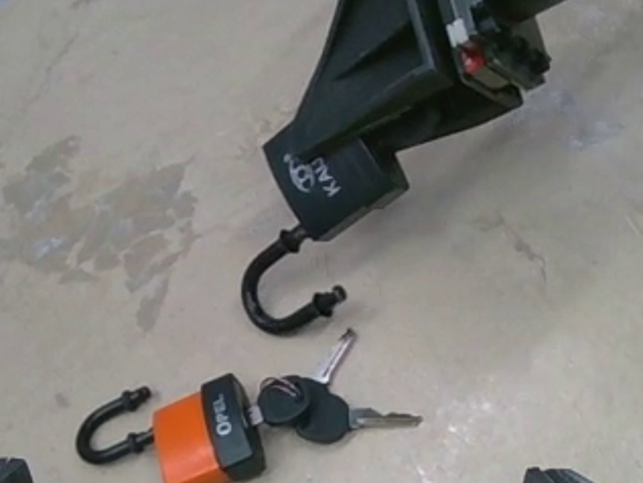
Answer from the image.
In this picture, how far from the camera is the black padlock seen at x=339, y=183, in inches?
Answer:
The camera is 15.5in from the black padlock seen at x=339, y=183.
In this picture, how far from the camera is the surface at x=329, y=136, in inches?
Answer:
The camera is 14.8in from the surface at x=329, y=136.
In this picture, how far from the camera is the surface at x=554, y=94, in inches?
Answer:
The camera is 19.0in from the surface at x=554, y=94.
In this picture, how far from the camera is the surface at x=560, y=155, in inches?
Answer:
The camera is 17.8in from the surface at x=560, y=155.
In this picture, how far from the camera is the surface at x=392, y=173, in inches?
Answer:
The camera is 15.6in from the surface at x=392, y=173.
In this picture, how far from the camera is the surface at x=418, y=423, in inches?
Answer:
The camera is 14.6in from the surface at x=418, y=423.
